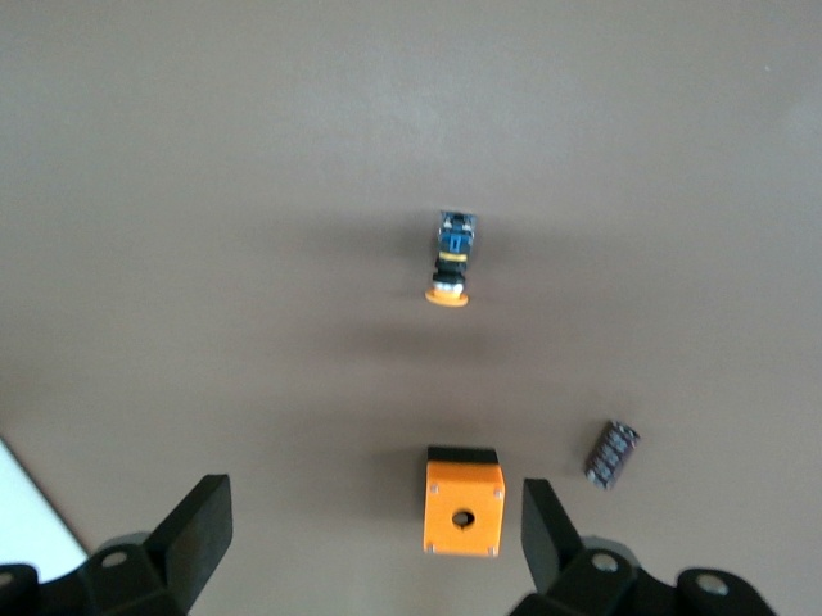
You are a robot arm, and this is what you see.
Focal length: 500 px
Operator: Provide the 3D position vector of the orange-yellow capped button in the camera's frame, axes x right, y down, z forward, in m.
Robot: [0.033, -0.042, 0.424]
